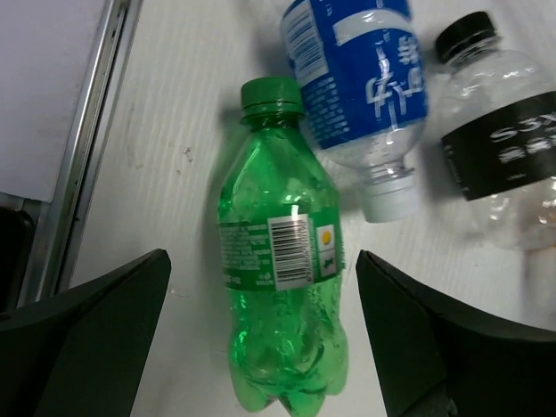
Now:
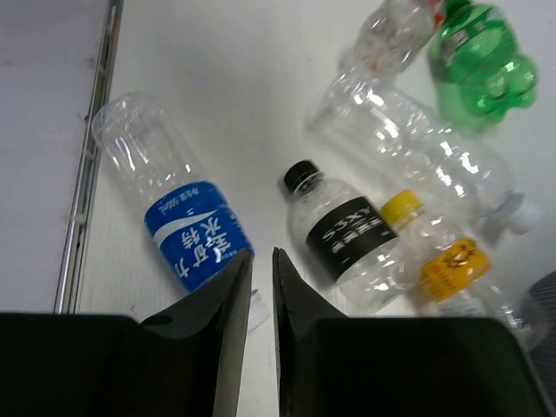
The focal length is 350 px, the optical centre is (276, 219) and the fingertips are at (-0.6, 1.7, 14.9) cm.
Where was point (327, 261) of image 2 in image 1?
[473, 170]
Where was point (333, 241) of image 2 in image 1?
[509, 144]
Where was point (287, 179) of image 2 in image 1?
[443, 38]
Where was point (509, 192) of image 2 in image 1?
out of view
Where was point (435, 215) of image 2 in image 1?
out of view
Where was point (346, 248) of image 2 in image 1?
[525, 159]
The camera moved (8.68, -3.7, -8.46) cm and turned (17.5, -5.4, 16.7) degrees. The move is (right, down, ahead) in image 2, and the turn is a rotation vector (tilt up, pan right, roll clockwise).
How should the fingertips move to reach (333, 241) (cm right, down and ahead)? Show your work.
Match in image 1: (509, 144)
Lens distortion: small
Without the rotation = (509, 144) rotated by (-17.5, 5.4, -16.7) degrees = (529, 180)
Parallax in x = 529 − 333 = 196 px
Pixels from centre = 529 − 276 = 253 px
Depth = (focal length × move right − pixels from centre × move ahead) ÷ parallax = (350 × 8.68 − 253 × (-8.46)) ÷ 196 = (3038 − (-2140.38)) ÷ 196 = 5178.38 ÷ 196 = 26.4 cm
Right of the camera = (x − centre x) × depth ÷ focal length = (333 − 276) × 26.4 ÷ 350 = 4.3 cm
Down from the camera = (y − centre y) × depth ÷ focal length = (241 − 219) × 26.4 ÷ 350 = 1.7 cm
Offset = (right, down, depth) − fingertips = (4.3, 1.7, 26.4) − (-0.6, 1.7, 14.9) = (4.9, 0.0, 11.5) cm
Would the fingertips close on that exact spot? no
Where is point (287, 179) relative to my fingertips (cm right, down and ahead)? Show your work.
Match in image 1: (443, 38)
Lens distortion: small
Without the rotation = (443, 38) rotated by (-17.5, 5.4, -16.7) degrees = (421, 112)
Parallax in x = 421 − 287 = 134 px
Pixels from centre = 421 − 276 = 145 px
Depth = (focal length × move right − pixels from centre × move ahead) ÷ parallax = (350 × 8.68 − 145 × (-8.46)) ÷ 134 = (3038 − (-1226.7)) ÷ 134 = 4264.7 ÷ 134 = 31.8 cm
Right of the camera = (x − centre x) × depth ÷ focal length = (287 − 276) × 31.8 ÷ 350 = 1.0 cm
Down from the camera = (y − centre y) × depth ÷ focal length = (179 − 219) × 31.8 ÷ 350 = -3.6 cm
Offset = (right, down, depth) − fingertips = (1.0, -3.6, 31.8) − (-0.6, 1.7, 14.9) = (1.6, -5.3, 16.9) cm
Would the fingertips close on that exact spot? no
